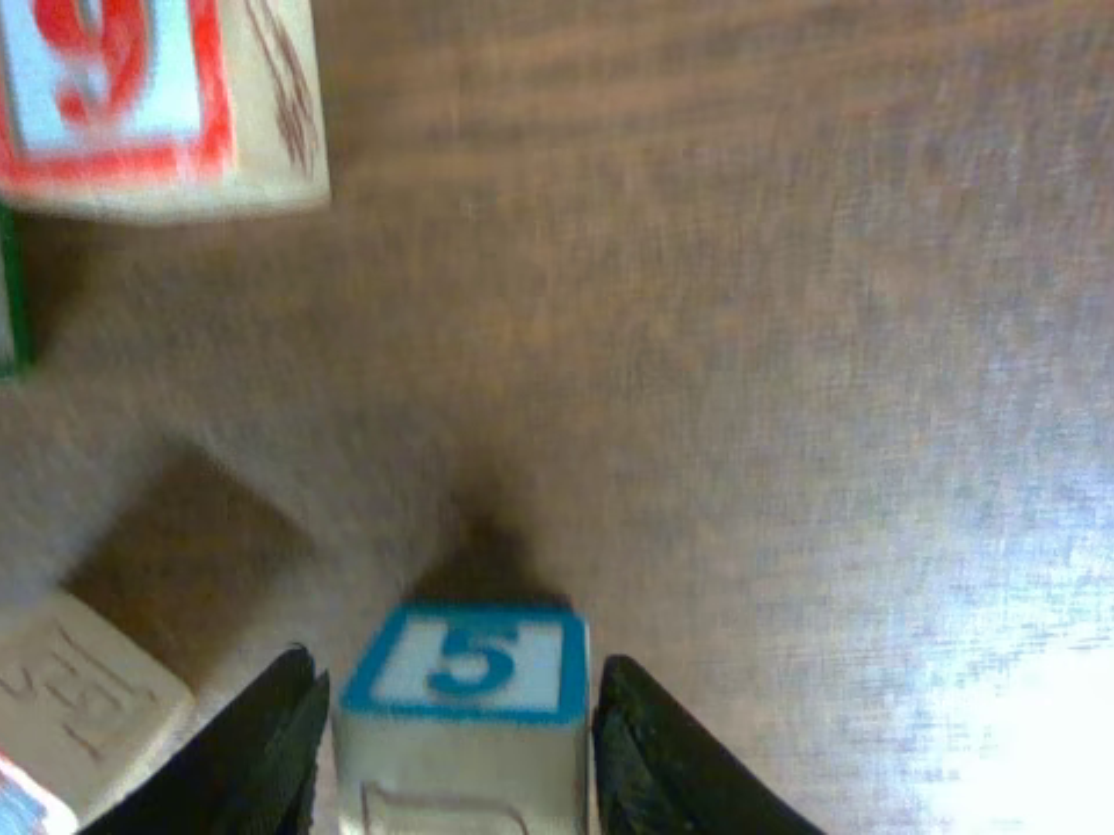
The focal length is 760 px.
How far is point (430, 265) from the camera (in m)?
0.11
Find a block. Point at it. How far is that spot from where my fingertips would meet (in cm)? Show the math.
Where the fingertips would meet: at (451, 691), depth ≈ 9.5 cm
Block: at (463, 720), depth ≈ 8.2 cm
Forward = object depth - fingertip depth = 8.2 - 9.5 = -1.3 cm
Right of the fingertips ≈ 0.1 cm
Down from the fingertips ≈ -0.2 cm
Total distance = √(forward² + right² + down²) = √((-1.3)² + 0.1² + (-0.2)²) = 1.3 cm
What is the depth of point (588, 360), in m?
0.11
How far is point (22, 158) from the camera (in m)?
0.08
